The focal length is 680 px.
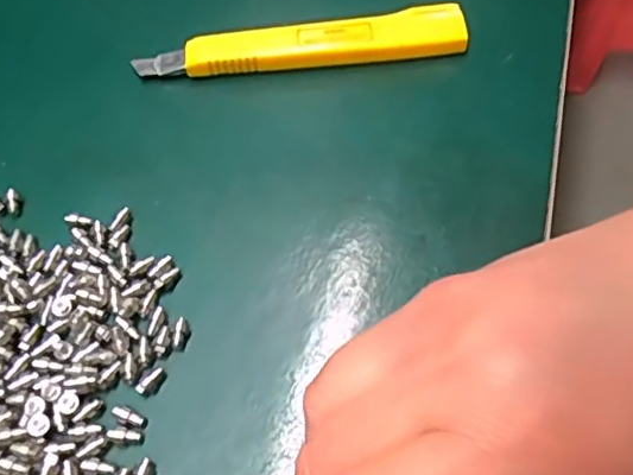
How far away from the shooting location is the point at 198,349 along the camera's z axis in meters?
0.226

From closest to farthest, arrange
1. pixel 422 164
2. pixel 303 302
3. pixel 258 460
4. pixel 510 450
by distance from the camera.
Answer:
pixel 510 450
pixel 258 460
pixel 303 302
pixel 422 164

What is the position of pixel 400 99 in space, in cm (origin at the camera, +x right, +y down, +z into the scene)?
(3.4, -5.5, 26.9)

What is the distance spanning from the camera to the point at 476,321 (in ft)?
0.488

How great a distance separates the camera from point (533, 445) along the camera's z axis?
0.133 m

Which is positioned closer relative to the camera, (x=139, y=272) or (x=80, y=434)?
(x=80, y=434)

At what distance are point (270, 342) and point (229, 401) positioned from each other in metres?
0.023

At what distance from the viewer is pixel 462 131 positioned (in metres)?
0.264

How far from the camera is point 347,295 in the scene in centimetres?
23.0

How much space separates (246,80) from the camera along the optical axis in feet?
0.908

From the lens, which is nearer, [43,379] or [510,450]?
[510,450]

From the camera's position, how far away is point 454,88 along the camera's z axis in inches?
10.69

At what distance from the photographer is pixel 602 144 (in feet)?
4.182

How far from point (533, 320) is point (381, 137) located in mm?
129

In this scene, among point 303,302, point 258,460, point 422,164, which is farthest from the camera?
point 422,164

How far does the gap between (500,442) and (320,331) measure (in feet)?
0.324

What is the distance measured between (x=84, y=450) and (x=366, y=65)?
17.4 centimetres

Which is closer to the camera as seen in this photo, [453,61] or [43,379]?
[43,379]

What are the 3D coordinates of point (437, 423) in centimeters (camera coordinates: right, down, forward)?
(2.4, 3.7, 13.8)

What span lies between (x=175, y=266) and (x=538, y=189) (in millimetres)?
134

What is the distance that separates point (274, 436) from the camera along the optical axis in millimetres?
210

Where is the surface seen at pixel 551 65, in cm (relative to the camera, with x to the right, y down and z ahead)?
(9.6, -7.0, 27.5)

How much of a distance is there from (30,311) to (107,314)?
2.6cm
